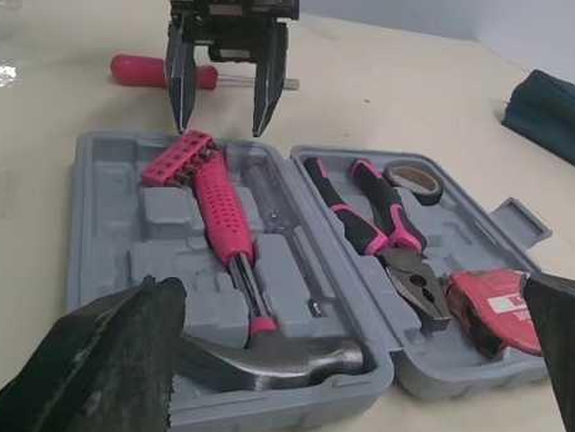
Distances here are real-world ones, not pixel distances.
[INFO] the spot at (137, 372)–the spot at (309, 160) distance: 10.9 inches
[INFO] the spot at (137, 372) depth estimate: 2.9 inches
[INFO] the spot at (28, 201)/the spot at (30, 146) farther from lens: the spot at (30, 146)
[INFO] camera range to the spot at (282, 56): 12.0 inches
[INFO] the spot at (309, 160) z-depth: 13.5 inches
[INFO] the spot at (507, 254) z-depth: 11.7 inches
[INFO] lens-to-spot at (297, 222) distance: 10.8 inches
